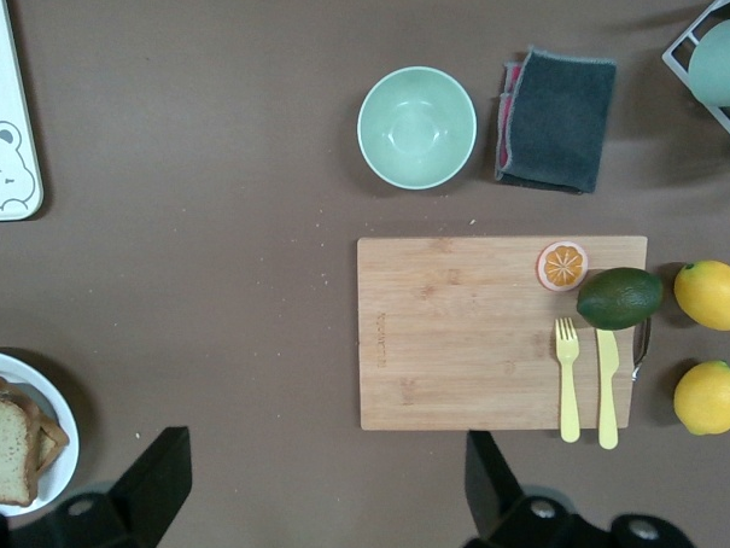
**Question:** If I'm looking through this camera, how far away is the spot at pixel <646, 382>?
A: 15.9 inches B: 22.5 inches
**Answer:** B

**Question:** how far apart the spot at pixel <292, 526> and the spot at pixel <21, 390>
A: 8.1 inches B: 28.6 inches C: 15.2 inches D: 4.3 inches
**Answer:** C

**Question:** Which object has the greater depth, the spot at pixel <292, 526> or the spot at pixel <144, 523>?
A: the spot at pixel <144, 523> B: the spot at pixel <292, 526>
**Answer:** B

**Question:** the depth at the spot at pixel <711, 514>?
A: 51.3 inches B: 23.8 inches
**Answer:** B

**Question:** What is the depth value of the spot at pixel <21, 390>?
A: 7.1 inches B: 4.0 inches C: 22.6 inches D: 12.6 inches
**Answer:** C

